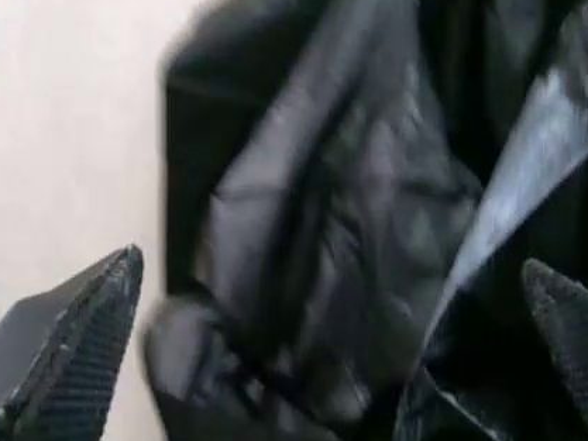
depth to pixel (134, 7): 0.337 m
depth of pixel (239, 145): 0.233 m
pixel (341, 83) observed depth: 0.209 m
